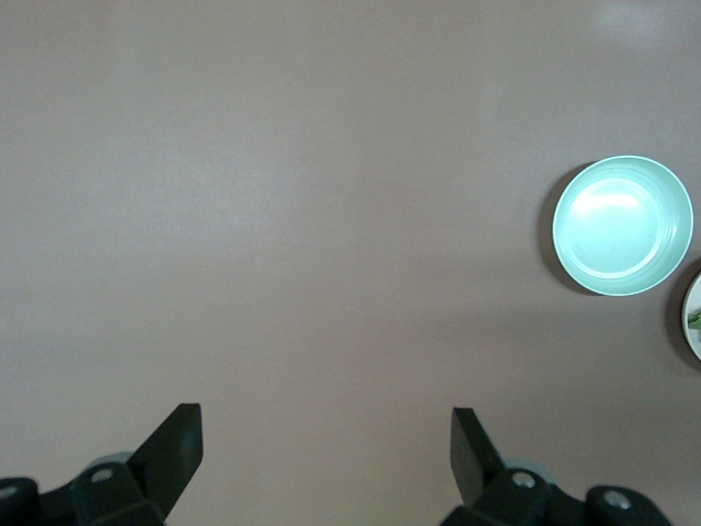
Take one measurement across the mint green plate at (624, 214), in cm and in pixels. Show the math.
Real span: about 19.8 cm
Edges: (623, 156), (623, 295)
Span in pixels = 295 - 156 = 139 px
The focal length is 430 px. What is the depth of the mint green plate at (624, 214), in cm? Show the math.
Distance = focal length * real span / span in pixels = 430 * 19.8 / 139 = 61.3 cm
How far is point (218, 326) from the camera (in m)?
0.64
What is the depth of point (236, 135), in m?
0.61
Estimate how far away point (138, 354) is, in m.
0.65
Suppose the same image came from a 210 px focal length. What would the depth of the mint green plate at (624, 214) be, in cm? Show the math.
Distance = focal length * real span / span in pixels = 210 * 19.8 / 139 = 29.9 cm
